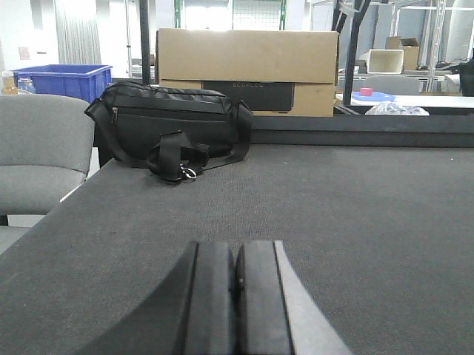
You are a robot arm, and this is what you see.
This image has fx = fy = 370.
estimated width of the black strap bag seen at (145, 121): 32.2 cm
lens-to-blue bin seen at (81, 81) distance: 143.3 cm
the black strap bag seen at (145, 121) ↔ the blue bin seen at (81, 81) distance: 79.9 cm
